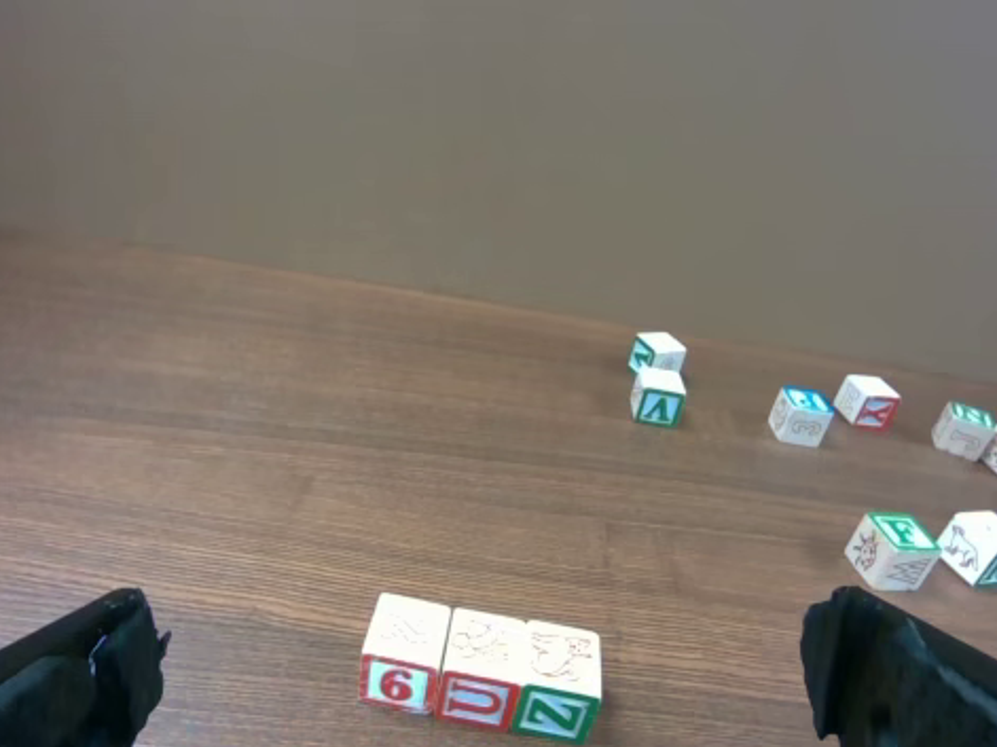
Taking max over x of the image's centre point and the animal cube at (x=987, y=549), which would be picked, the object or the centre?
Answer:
the object
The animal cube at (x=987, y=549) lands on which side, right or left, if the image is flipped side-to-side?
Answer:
left
